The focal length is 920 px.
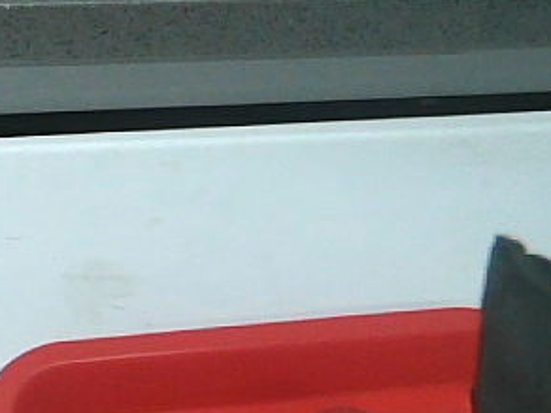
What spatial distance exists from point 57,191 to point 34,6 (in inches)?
4.35

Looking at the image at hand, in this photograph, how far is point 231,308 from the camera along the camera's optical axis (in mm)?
494

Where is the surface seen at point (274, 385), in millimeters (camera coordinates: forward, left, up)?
(448, 1, -83)

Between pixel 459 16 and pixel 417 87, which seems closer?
pixel 459 16

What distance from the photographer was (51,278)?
0.492 m

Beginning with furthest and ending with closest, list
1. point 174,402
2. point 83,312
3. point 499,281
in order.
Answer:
point 83,312 > point 174,402 > point 499,281

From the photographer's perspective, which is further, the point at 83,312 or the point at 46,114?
the point at 46,114

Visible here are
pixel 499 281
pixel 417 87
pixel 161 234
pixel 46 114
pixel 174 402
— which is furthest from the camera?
pixel 417 87

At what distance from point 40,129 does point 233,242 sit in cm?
15.5

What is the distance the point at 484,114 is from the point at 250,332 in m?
0.293

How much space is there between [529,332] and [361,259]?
440 mm

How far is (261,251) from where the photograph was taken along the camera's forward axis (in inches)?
20.81

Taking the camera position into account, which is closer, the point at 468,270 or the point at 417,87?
the point at 468,270

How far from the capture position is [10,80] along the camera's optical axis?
55.1 cm

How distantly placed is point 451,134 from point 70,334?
299 mm

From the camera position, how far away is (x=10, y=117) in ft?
1.888

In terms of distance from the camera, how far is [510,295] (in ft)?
0.325

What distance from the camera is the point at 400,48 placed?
595 mm

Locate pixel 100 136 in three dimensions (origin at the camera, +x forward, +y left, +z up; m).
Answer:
(0.587, 0.112, 0.044)

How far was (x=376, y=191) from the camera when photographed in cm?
58.0

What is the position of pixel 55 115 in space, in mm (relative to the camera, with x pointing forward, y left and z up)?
(582, 141, 57)

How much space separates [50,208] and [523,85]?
1.097 feet

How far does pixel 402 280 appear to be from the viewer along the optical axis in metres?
0.527
